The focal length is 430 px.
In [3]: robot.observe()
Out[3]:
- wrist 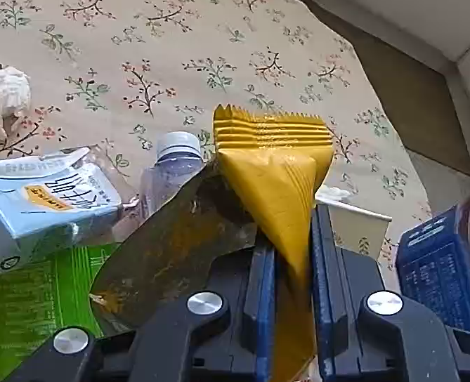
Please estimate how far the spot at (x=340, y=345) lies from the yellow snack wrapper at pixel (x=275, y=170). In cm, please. 5.2
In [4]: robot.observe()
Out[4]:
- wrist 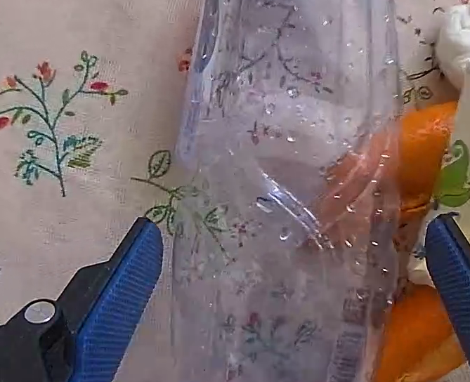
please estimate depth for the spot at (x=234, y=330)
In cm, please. 10.6
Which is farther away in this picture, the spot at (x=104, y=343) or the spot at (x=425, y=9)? spot at (x=425, y=9)
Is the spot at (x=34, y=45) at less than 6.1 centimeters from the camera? no
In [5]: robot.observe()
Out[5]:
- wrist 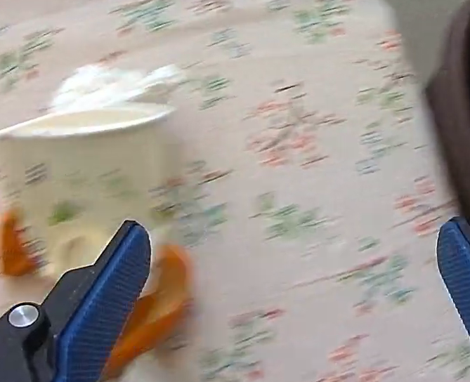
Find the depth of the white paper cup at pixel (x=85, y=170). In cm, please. 15.8
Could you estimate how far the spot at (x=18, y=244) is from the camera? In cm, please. 20.5
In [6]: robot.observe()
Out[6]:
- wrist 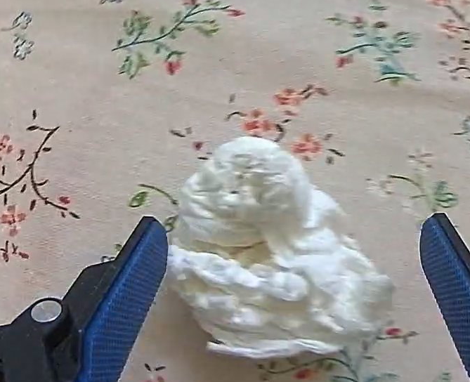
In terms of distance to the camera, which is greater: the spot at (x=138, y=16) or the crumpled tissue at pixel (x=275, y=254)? spot at (x=138, y=16)
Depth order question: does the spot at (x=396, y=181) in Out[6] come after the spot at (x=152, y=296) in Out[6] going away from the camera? yes
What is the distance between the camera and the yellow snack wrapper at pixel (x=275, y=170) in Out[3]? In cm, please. 11.2
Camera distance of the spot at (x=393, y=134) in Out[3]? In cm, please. 48.9
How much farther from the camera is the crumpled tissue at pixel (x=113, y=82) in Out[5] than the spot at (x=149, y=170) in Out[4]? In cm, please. 6.9
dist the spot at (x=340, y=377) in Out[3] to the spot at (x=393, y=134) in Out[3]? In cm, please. 46.6
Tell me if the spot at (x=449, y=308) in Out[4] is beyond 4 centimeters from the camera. yes
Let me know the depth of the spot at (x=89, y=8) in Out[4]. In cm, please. 13.2
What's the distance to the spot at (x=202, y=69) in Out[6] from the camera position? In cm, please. 16.3
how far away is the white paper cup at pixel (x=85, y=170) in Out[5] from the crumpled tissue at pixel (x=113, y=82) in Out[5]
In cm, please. 6.9
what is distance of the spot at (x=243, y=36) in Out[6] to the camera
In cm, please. 16.5
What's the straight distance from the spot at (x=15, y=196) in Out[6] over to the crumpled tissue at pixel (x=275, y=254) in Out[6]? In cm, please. 10.0
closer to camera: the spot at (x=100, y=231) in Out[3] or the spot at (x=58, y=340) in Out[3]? spot at (x=58, y=340) in Out[3]
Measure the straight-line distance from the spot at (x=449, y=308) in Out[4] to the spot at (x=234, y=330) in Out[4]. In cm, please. 5.2
